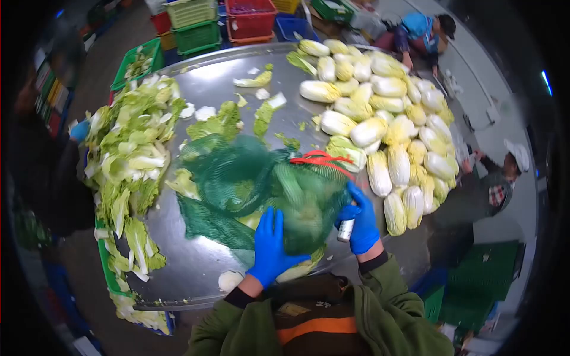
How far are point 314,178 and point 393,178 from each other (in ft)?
1.364

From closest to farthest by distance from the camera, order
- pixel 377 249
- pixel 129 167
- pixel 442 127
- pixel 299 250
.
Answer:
pixel 377 249
pixel 299 250
pixel 129 167
pixel 442 127

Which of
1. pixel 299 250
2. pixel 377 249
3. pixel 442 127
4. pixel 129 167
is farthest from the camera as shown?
pixel 442 127

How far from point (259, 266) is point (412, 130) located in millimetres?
826

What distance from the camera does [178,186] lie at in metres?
0.555

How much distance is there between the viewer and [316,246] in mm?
423

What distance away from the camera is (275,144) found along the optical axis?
0.694 metres

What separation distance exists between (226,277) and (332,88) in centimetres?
84.2

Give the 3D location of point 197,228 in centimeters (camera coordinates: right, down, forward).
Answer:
(-28.1, 18.2, 52.5)

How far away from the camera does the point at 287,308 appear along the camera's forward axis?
0.937ft

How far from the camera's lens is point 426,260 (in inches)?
60.37

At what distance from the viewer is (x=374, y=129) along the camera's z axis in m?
0.630

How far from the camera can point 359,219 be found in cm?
32.9

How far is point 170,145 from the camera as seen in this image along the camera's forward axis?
0.653m

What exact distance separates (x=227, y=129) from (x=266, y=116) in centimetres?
16.4

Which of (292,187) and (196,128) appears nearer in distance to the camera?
(292,187)

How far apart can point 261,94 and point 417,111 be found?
708 millimetres

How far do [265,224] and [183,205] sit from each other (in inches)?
12.68

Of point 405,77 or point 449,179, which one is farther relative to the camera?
point 405,77

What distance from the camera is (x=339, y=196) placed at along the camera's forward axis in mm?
340

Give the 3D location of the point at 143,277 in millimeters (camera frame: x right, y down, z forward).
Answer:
(-551, 412, 462)

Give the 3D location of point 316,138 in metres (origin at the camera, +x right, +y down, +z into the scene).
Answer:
(0.138, -0.139, 0.738)

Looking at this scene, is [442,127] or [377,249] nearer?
[377,249]
